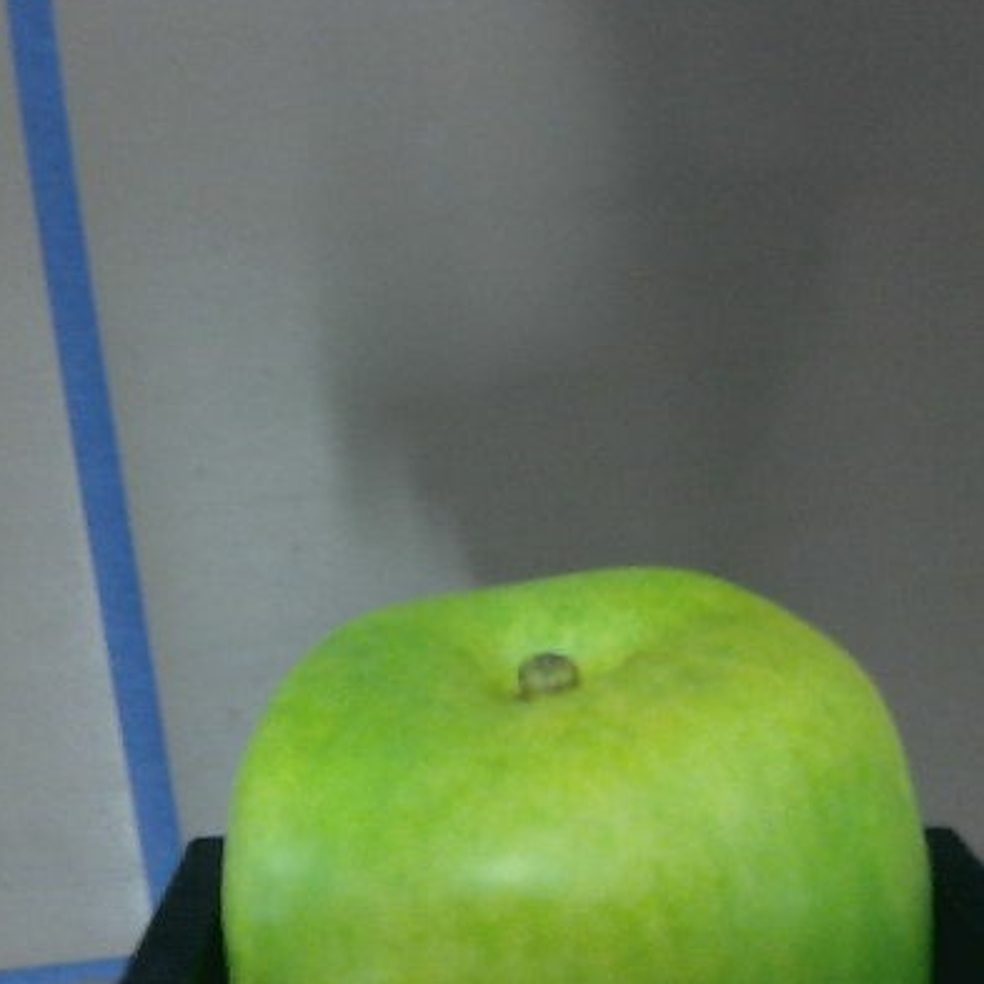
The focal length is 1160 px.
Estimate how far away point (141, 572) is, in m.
0.266
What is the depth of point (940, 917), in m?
0.128
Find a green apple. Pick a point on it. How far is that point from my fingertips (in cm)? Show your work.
Where the fingertips would meet: at (565, 866), depth ≈ 16.0 cm
Green apple: at (599, 807), depth ≈ 13.0 cm
Ahead = object depth - fingertip depth = 13.0 - 16.0 = -3.0 cm
Right of the fingertips ≈ 0.1 cm
Down from the fingertips ≈ -1.8 cm
Total distance = √(ahead² + right² + down²) = √((-3.0)² + 0.1² + (-1.8)²) = 3.5 cm
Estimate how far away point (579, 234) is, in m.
0.256
